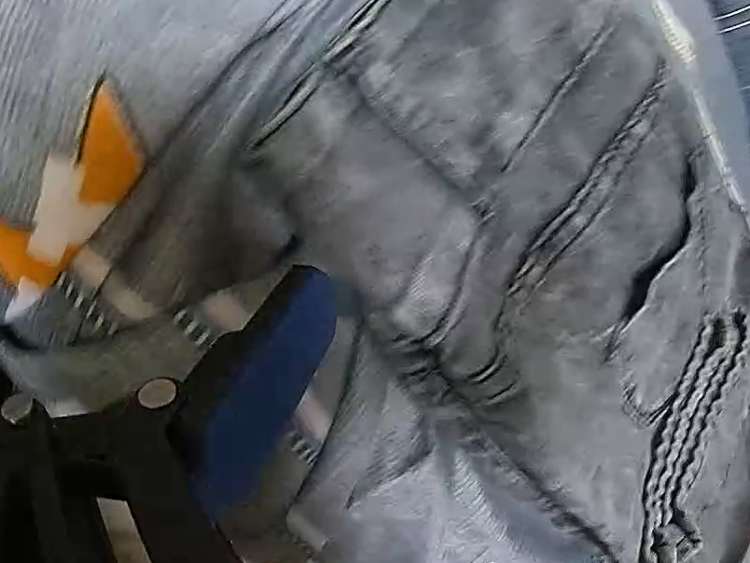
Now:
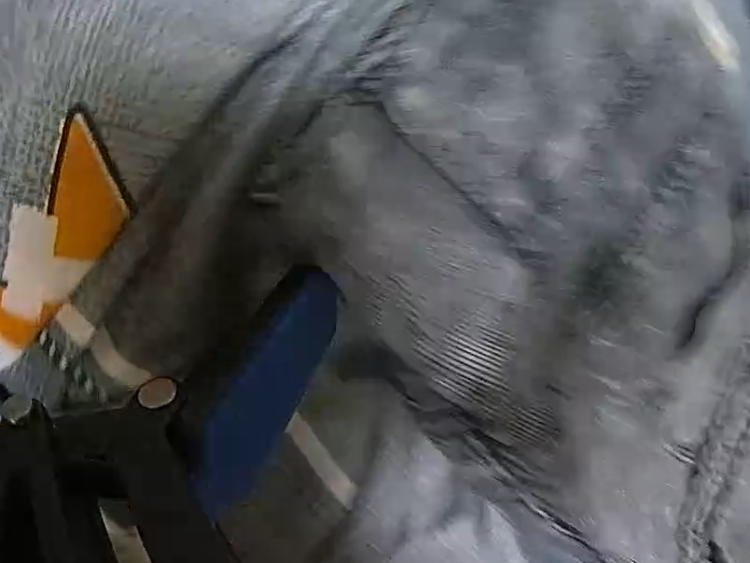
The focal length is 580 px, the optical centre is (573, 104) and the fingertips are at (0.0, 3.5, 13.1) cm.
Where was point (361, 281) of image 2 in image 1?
[335, 229]
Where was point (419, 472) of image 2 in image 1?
[387, 411]
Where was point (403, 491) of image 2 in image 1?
[373, 429]
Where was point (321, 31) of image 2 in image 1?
[303, 21]
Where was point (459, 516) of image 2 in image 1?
[426, 459]
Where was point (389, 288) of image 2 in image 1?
[357, 237]
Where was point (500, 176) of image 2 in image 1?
[455, 141]
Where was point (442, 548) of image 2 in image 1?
[410, 489]
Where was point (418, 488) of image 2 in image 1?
[386, 427]
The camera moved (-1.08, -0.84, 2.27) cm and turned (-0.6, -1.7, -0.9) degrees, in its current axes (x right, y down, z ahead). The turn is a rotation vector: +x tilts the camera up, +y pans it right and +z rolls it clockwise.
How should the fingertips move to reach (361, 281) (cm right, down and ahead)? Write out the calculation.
Same point in image 1: (335, 229)
Lens distortion: large, but it has little effect on this depth
Corrected for the turn = (335, 229) rotated by (0.6, 1.7, 0.9) degrees = (354, 218)
Disparity in y = 218 - 281 = -63 px
Pixels from centre = 218 - 104 = 114 px
Depth = (focal length · move down - pixels from centre · move ahead) / disparity = (580 · (-0.84) - 114 · 2.27) / (-63) = (-487.2 - 258.78) / (-63) = -745.98 / (-63) = 11.8 cm
Right of the camera ≈ -4.7 cm
Down from the camera ≈ 3.9 cm
From the fingertips = (right, down, depth) - fingertips = (-4.7, 3.9, 11.8) - (0.0, 3.5, 13.1) = (-4.7, 0.4, -1.3) cm
Is that point where the fingertips would close? maybe
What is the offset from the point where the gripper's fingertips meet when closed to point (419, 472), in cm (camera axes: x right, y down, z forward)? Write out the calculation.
Same point in image 1: (387, 411)
Lens distortion: too large to triangulate
Depth ≈ 12.5 cm
Right of the camera ≈ -4.0 cm
Down from the camera ≈ 9.6 cm
From the fingertips = (right, down, depth) - fingertips = (-4.0, 9.6, 12.5) - (0.0, 3.5, 13.1) = (-4.0, 6.1, -0.6) cm
Is that point where the fingertips would close? no
